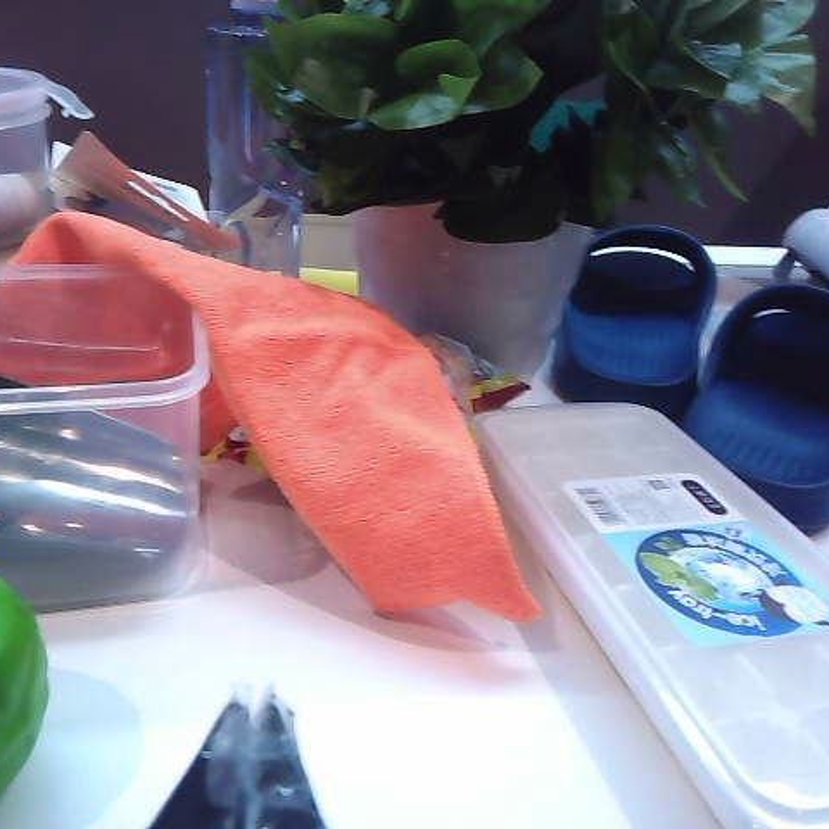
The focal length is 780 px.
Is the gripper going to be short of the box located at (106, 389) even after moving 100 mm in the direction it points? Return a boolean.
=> True
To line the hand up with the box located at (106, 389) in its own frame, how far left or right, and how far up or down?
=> Left by 72 mm, down by 58 mm.
